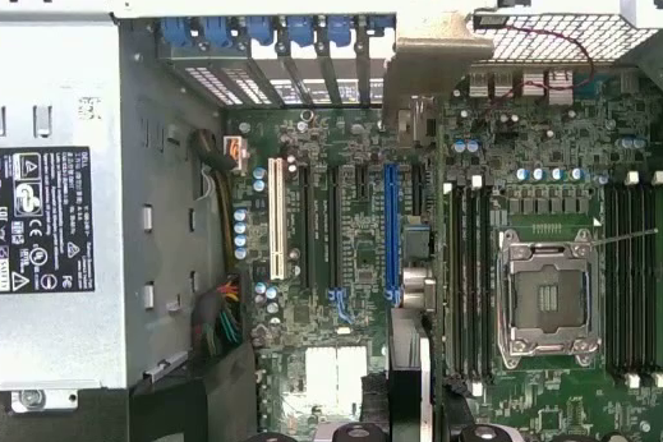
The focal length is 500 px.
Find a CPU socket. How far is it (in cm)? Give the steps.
Position in the image: (547, 279)
Opposite edges: (548, 243), (548, 354)
Size in the image = 354 - 243 = 111 px
True size ≈ 8.2 cm
Distance = focal length × true size / size in the image = 500 × 8.2 / 111 = 36.9 cm
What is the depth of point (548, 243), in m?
0.370
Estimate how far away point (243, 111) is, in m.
0.366
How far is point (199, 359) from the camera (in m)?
0.285
